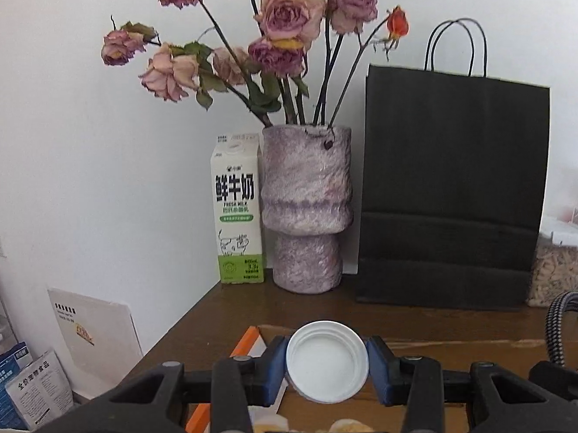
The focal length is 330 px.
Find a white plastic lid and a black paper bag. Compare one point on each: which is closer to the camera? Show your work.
White plastic lid: pixel (327, 360), depth ≈ 14.0 cm
Black paper bag: pixel (453, 190), depth ≈ 39.9 cm
Depths: 14.0 < 39.9
Closer to the camera: white plastic lid
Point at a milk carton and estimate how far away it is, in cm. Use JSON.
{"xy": [238, 208], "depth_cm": 47.3}
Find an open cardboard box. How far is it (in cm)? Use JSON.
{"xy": [440, 349], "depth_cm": 25.4}
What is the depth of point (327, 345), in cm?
14.3
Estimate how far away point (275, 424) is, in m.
0.184
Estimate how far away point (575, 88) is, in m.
0.385
